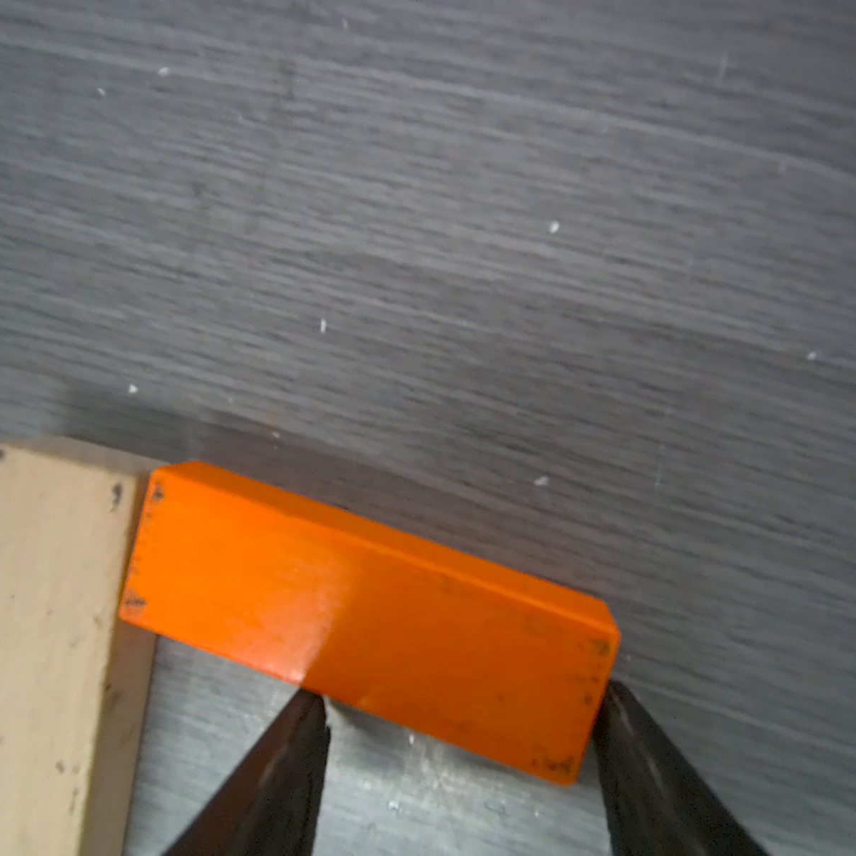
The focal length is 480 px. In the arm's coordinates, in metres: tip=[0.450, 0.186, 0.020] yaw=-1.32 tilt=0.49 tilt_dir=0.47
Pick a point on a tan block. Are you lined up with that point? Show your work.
Tan block: pixel (46, 636)
Where the gripper would land: (474, 704)
Gap right in the image ≈ -0.082 m
Gap up in the image ≈ 0.013 m
Image right, in the arm's axes = (cos(yaw), sin(yaw)) = (cos(-1.32), sin(-1.32)) = (0.248, -0.969)
Image up, in the arm's axes = (-sin(yaw), cos(yaw)) = (0.969, 0.248)
Move = gap right × image right + gap up × image up = -0.082 × (0.248, -0.969) + 0.013 × (0.969, 0.248) = (-0.008, 0.083) m
New position = tip + move = (0.450, 0.186) + (-0.008, 0.083) = (0.442, 0.269) m
Length of the move = √((-0.008)² + 0.083²) = 0.083 m
Lined up (within 0.02 m)? 0.083 ≥ 0.02, so no
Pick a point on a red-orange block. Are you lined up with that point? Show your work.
Red-orange block: pixel (364, 615)
Where the gripper would land: (474, 704)
Gap right in the image ≈ -0.019 m
Gap up in the image ≈ 0.019 m
Image right, in the arm's axes = (cos(yaw), sin(yaw)) = (cos(-1.32), sin(-1.32)) = (0.248, -0.969)
Image up, in the arm's axes = (-sin(yaw), cos(yaw)) = (0.969, 0.248)
Move = gap right × image right + gap up × image up = -0.019 × (0.248, -0.969) + 0.019 × (0.969, 0.248) = (0.014, 0.023) m
New position = tip + move = (0.450, 0.186) + (0.014, 0.023) = (0.464, 0.209) m
Length of the move = √(0.014² + 0.023²) = 0.027 m
Lined up (within 0.02 m)? 0.027 ≥ 0.02, so no
